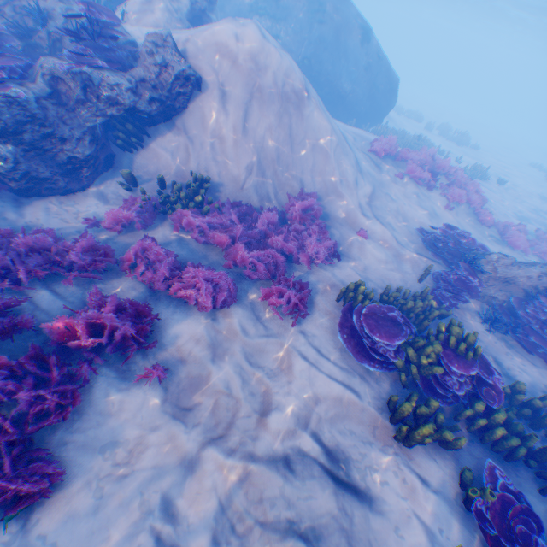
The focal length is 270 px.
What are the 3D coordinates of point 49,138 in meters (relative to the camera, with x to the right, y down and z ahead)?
(-5.04, -3.06, 6.17)

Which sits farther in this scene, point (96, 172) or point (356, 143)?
point (356, 143)

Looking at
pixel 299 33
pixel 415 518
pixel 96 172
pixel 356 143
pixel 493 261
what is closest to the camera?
pixel 415 518

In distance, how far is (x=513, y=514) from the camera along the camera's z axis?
3781mm

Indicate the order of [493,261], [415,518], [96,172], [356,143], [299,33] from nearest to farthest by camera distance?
[415,518]
[96,172]
[493,261]
[356,143]
[299,33]

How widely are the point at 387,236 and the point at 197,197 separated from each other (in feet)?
21.4

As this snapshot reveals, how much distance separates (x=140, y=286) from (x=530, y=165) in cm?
3935

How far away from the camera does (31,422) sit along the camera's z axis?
3611mm

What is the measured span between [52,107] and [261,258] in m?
5.71

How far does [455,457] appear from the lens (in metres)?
4.79

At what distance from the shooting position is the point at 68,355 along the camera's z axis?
14.1 feet

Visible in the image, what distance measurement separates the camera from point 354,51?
15.6 metres

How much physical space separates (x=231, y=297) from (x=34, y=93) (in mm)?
5974

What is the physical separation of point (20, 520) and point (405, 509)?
194 inches

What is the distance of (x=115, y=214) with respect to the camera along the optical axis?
21.0 feet

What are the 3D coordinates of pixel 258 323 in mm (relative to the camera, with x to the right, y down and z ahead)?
(-323, 1079, 5902)

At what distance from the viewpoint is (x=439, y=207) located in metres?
12.2

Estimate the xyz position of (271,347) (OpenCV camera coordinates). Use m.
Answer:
(-0.04, 1.50, 5.55)

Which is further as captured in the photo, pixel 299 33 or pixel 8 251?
pixel 299 33

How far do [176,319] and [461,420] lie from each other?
19.6ft

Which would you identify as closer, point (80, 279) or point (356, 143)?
point (80, 279)

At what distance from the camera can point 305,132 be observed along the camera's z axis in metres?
8.70

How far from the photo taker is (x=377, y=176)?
11.8m
